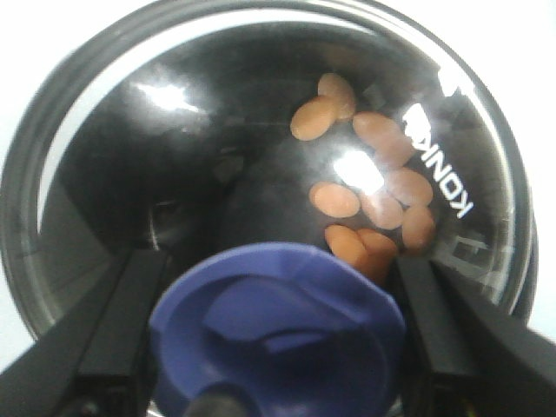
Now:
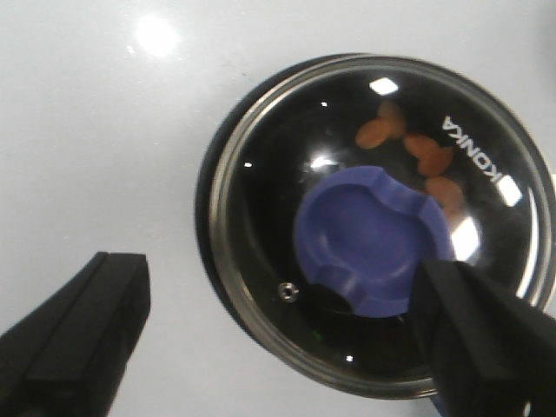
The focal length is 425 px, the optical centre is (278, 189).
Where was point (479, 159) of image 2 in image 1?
[447, 184]
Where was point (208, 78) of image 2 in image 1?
[55, 43]
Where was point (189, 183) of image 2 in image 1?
hidden
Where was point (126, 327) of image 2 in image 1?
on the gripper
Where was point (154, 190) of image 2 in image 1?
hidden
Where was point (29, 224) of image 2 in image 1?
out of view
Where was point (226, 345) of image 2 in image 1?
hidden
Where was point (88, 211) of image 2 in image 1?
out of view
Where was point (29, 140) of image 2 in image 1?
out of view
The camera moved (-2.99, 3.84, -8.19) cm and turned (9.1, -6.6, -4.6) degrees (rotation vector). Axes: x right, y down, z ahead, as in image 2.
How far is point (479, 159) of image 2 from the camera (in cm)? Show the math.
In image 1: (447, 184)
Lens distortion: small
Without the rotation = (447, 184) rotated by (-9.1, 6.6, 4.6) degrees = (507, 270)
Disparity in y = 270 - 159 = 111 px
Pixels from centre = 270 - 189 = 81 px
Depth = (focal length * move down - pixels from centre * move ahead) / disparity = (425 * 3.84 - 81 * (-8.19)) / 111 = (1632 - (-663.39)) / 111 = 2295.39 / 111 = 20.7 cm
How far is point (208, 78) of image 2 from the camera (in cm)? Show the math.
In image 1: (55, 43)
Lens distortion: small
Without the rotation = (55, 43) rotated by (-9.1, 6.6, 4.6) degrees = (130, 106)
Disparity in x = 130 - 208 = -78 px
Pixels from centre = 130 - 278 = -148 px
Depth = (focal length * move right - pixels from centre * move ahead) / disparity = (425 * (-2.99) - (-148) * (-8.19)) / (-78) = (-1270.75 - 1212.12) / (-78) = -2482.87 / (-78) = 31.8 cm
